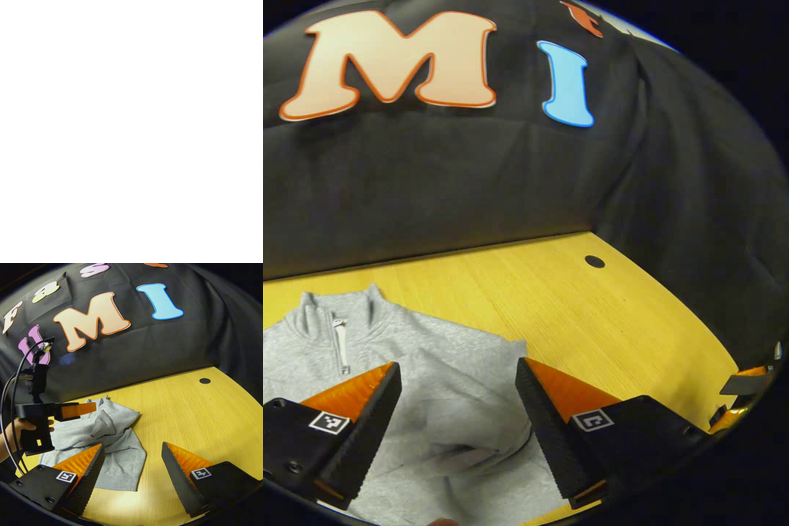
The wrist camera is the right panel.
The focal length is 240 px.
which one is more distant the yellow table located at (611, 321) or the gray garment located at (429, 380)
the yellow table
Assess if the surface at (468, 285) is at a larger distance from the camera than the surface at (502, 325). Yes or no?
yes
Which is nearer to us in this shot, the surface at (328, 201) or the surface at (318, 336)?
the surface at (318, 336)
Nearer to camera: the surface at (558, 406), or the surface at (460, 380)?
the surface at (558, 406)
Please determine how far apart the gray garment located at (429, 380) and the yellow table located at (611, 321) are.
33.8 centimetres
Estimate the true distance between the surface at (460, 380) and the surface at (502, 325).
12.7 centimetres
